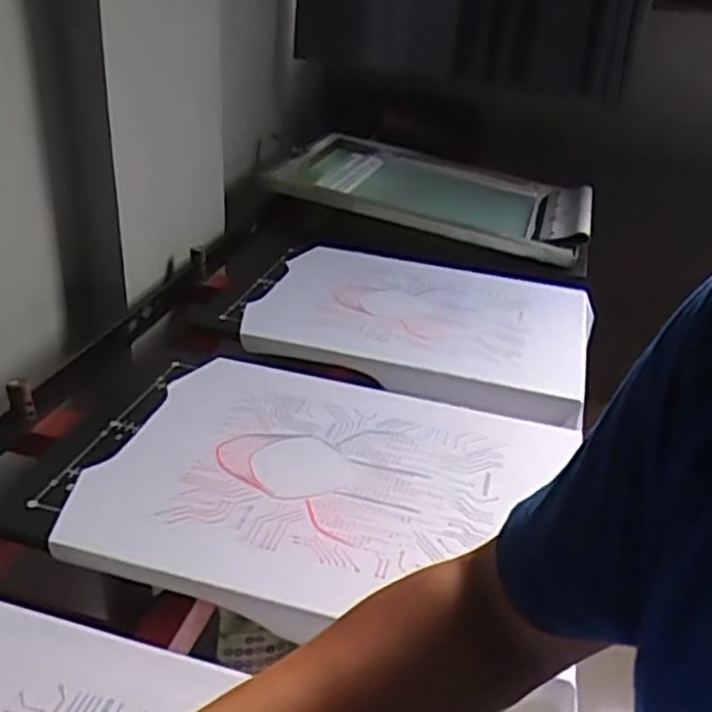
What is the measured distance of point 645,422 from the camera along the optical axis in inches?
13.38

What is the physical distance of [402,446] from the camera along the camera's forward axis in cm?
95.3

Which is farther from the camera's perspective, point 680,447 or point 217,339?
point 217,339

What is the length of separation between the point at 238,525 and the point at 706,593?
56.9 centimetres

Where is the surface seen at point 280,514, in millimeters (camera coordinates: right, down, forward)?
(-82, 172, 817)

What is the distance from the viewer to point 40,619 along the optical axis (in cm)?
66.9

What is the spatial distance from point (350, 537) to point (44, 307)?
24.29 inches

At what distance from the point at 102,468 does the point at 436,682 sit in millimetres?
556

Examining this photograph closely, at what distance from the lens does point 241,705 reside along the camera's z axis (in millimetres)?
373

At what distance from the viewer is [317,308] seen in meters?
1.29

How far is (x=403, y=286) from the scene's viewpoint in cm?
143.5

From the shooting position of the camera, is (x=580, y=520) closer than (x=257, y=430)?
Yes

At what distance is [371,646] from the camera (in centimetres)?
40.9

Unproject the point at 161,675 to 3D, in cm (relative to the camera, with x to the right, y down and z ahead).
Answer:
(-16.1, 26.6, 62.8)

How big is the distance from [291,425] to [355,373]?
185 millimetres

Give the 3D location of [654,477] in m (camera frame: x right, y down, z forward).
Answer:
(0.131, 0.053, 0.331)

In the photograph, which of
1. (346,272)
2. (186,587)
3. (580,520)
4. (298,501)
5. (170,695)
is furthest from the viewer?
(346,272)

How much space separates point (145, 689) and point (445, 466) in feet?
1.44

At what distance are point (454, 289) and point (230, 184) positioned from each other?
0.51 metres

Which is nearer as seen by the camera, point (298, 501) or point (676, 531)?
point (676, 531)

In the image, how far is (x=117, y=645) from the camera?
654 millimetres

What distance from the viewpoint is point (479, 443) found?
0.97 meters

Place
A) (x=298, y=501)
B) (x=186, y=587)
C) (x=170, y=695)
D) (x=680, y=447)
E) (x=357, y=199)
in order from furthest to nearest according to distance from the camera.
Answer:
(x=357, y=199), (x=298, y=501), (x=186, y=587), (x=170, y=695), (x=680, y=447)
